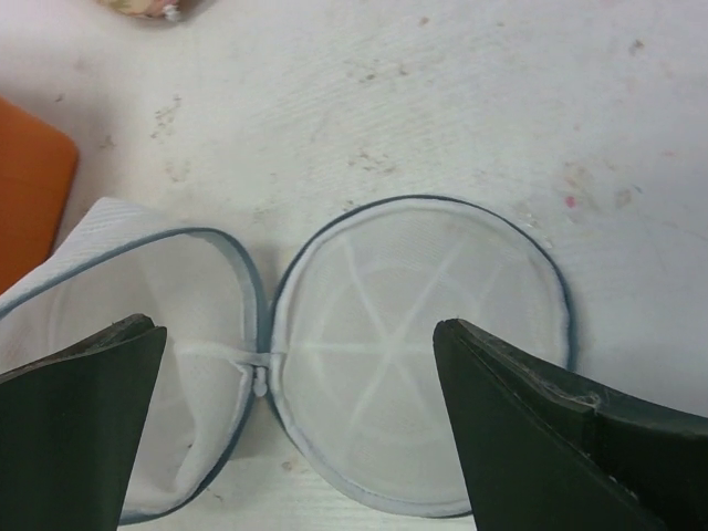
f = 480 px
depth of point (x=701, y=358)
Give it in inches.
8.1
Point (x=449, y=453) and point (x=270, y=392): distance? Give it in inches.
4.1
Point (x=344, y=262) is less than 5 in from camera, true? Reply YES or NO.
NO
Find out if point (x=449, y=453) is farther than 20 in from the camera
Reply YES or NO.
NO
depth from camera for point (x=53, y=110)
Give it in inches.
16.7
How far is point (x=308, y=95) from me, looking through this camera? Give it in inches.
11.9
